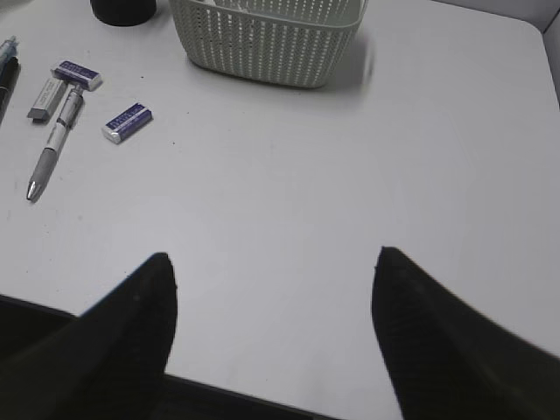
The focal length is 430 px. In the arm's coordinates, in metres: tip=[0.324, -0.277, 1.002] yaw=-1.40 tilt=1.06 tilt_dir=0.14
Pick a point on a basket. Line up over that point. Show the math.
Basket: pixel (290, 43)
Spot straight below the gripper: (255, 419)
Offset right in the image ≈ 0.030 m
Offset up in the image ≈ 0.331 m
Image right, in the arm's axes = (cos(yaw), sin(yaw)) = (cos(-1.40), sin(-1.40)) = (0.170, -0.985)
Image up, in the arm's axes = (-sin(yaw), cos(yaw)) = (0.985, 0.170)
Move = offset right * image right + offset up * image up = 0.030 * (0.170, -0.985) + 0.331 * (0.985, 0.170) = (0.331, 0.027) m
Goal = tip + move = (0.324, -0.277) + (0.331, 0.027) = (0.655, -0.250) m
Length of the move = sqrt(0.331^2 + 0.027^2) = 0.332 m
Lined up before the move (within 0.02 m)? 0.332 >= 0.02, so no
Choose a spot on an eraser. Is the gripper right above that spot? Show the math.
Eraser: pixel (123, 126)
Spot straight below the gripper: (255, 419)
Offset right in the image ≈ -0.133 m
Offset up in the image ≈ 0.256 m
Image right, in the arm's axes = (cos(yaw), sin(yaw)) = (cos(-1.40), sin(-1.40)) = (0.170, -0.985)
Image up, in the arm's axes = (-sin(yaw), cos(yaw)) = (0.985, 0.170)
Move = offset right * image right + offset up * image up = -0.133 * (0.170, -0.985) + 0.256 * (0.985, 0.170) = (0.230, 0.175) m
Goal = tip + move = (0.324, -0.277) + (0.230, 0.175) = (0.554, -0.102) m
Length of the move = sqrt(0.230^2 + 0.175^2) = 0.289 m
Lined up (within 0.02 m)? 0.289 >= 0.02, so no
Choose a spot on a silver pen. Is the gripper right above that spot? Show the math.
Silver pen: pixel (74, 101)
Spot straight below the gripper: (255, 419)
Offset right in the image ≈ -0.188 m
Offset up in the image ≈ 0.289 m
Image right, in the arm's axes = (cos(yaw), sin(yaw)) = (cos(-1.40), sin(-1.40)) = (0.170, -0.985)
Image up, in the arm's axes = (-sin(yaw), cos(yaw)) = (0.985, 0.170)
Move = offset right * image right + offset up * image up = -0.188 * (0.170, -0.985) + 0.289 * (0.985, 0.170) = (0.253, 0.234) m
Goal = tip + move = (0.324, -0.277) + (0.253, 0.234) = (0.577, -0.043) m
Length of the move = sqrt(0.253^2 + 0.234^2) = 0.345 m
Lined up (within 0.02 m)? 0.345 >= 0.02, so no
